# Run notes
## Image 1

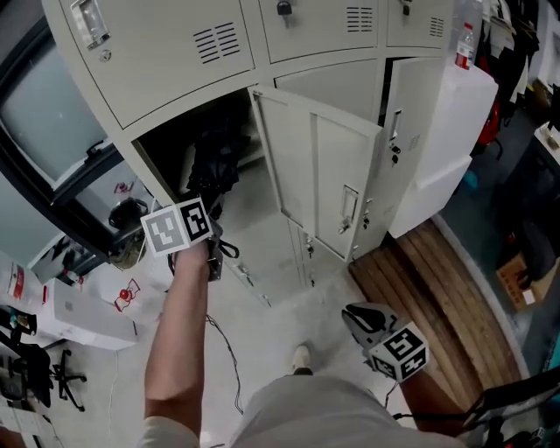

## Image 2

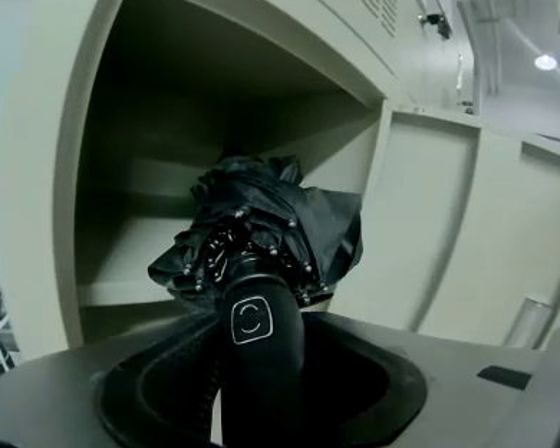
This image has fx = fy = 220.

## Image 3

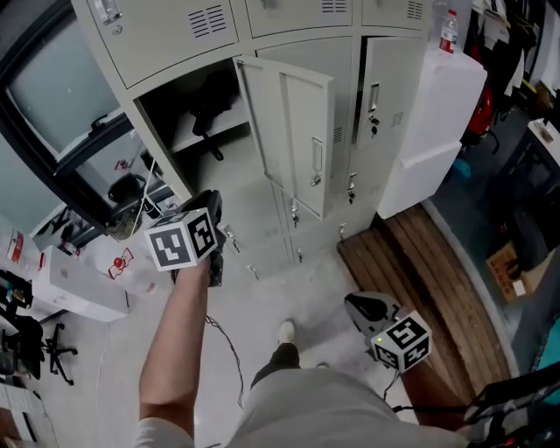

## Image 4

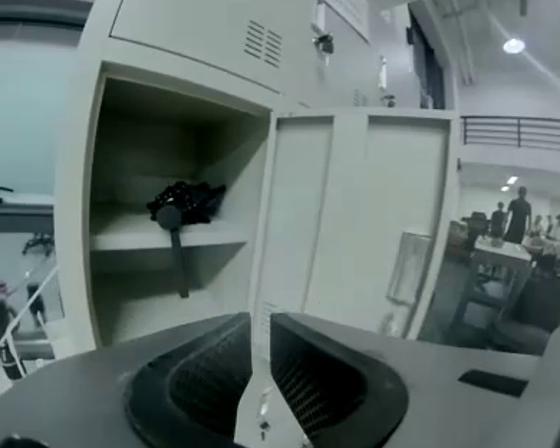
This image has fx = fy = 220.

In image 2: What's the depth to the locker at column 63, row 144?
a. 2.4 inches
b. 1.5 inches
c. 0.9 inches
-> a. 2.4 inches
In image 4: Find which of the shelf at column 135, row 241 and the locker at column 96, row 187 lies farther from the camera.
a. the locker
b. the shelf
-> a. the locker
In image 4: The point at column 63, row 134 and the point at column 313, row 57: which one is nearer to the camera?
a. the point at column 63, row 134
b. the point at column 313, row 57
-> a. the point at column 63, row 134
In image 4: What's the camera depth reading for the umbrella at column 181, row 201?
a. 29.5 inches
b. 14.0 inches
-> b. 14.0 inches
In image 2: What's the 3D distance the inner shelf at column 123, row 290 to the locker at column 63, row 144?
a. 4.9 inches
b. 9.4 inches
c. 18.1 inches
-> a. 4.9 inches
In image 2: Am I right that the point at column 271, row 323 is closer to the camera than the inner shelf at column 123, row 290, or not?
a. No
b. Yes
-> b. Yes
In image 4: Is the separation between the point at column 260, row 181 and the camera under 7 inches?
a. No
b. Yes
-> a. No
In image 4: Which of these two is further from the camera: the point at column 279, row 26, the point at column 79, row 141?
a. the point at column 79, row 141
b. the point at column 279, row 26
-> b. the point at column 279, row 26
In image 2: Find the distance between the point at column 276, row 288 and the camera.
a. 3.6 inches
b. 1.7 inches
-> a. 3.6 inches
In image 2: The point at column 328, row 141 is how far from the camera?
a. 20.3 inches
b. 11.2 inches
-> b. 11.2 inches
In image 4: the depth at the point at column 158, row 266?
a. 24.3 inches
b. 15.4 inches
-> a. 24.3 inches
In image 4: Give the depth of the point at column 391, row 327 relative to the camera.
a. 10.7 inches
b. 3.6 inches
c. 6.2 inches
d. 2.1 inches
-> a. 10.7 inches
